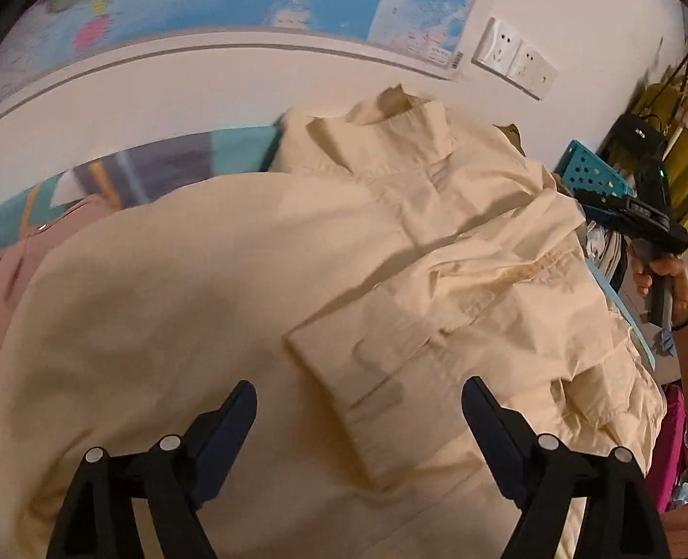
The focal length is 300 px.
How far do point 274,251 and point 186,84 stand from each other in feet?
0.616

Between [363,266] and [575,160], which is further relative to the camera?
[575,160]

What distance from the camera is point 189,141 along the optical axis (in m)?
0.227

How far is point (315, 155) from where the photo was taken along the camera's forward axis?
9.98 inches

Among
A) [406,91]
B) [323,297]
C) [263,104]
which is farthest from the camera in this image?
[406,91]

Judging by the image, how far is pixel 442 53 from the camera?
278 millimetres

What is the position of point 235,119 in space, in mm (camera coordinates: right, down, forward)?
(-108, -159, 246)

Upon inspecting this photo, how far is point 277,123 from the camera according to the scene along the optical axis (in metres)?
0.274

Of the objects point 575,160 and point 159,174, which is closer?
point 159,174

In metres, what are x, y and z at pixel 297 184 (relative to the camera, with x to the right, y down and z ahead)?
(-0.036, -0.073, 0.217)

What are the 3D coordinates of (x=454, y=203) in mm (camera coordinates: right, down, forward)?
(106, -75, 264)

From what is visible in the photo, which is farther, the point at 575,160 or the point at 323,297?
the point at 575,160

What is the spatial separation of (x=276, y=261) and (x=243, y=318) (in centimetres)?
4.0

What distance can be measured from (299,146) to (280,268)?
14.5 cm

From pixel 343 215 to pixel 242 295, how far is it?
0.337 ft

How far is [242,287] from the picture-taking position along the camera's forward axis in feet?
0.508

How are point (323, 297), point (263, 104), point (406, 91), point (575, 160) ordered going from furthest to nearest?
point (575, 160)
point (406, 91)
point (263, 104)
point (323, 297)

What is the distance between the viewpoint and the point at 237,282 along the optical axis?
156 millimetres

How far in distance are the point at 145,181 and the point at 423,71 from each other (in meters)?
0.336

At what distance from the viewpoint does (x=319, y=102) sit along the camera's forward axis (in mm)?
278

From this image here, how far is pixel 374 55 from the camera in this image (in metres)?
0.254

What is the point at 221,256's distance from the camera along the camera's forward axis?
6.39 inches

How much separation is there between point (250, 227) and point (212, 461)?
0.464ft
